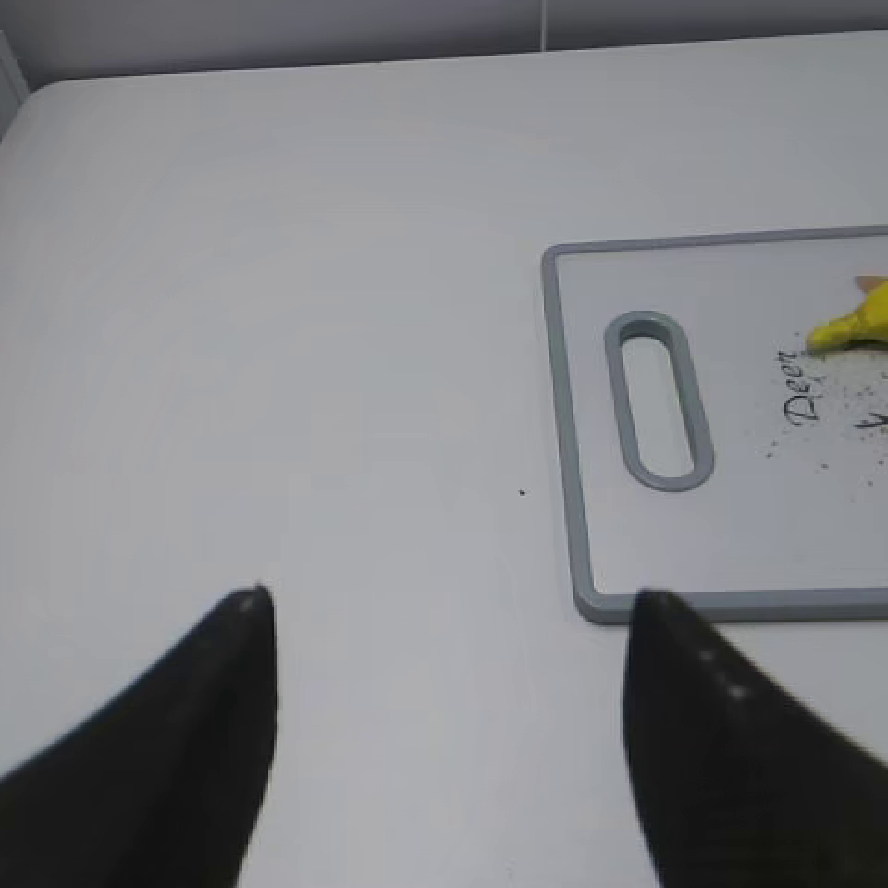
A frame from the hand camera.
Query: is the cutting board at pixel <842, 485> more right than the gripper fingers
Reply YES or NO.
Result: YES
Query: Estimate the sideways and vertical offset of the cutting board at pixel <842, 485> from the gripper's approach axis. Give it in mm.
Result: 171 millimeters to the right, then 91 millimeters down
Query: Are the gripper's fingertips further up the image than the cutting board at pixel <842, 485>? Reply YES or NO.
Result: NO
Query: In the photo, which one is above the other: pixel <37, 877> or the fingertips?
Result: the fingertips
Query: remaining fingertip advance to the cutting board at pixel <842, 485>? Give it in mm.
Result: 255 millimeters
